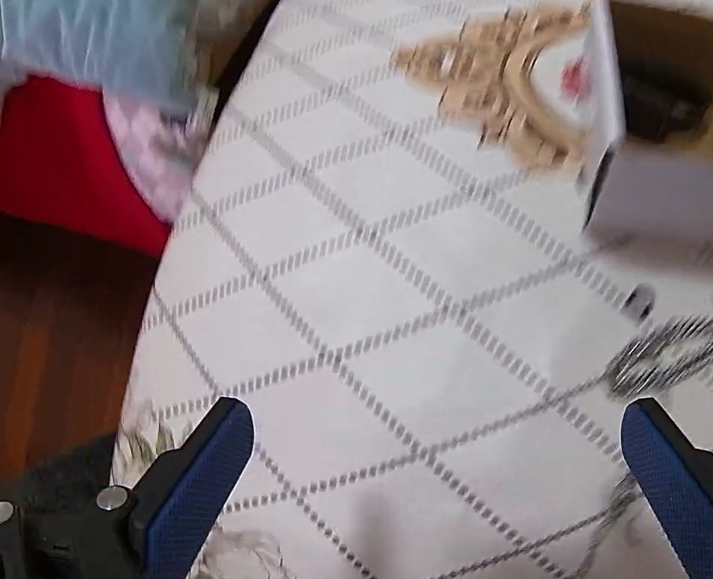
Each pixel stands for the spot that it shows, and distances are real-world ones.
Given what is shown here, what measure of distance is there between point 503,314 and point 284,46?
0.273 meters

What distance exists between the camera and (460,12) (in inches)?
11.83

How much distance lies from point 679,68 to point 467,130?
0.475 ft

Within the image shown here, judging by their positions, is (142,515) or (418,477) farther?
(418,477)

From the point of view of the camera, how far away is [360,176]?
0.258 metres

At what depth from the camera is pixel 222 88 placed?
0.513 m

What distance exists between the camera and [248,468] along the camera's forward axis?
209 millimetres

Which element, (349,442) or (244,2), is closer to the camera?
(349,442)

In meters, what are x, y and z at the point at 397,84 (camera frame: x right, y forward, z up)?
(0.024, 0.282, 0.135)

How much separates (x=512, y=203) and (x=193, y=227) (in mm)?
192

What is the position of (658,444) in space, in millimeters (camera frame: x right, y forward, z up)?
(65, 81, -36)

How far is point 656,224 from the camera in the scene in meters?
0.185

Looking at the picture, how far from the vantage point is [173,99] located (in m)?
0.373

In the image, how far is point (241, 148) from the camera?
0.959 feet

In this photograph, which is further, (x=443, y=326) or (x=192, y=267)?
(x=192, y=267)

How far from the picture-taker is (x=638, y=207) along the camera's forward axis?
0.581 ft

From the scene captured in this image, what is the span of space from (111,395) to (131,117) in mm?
600
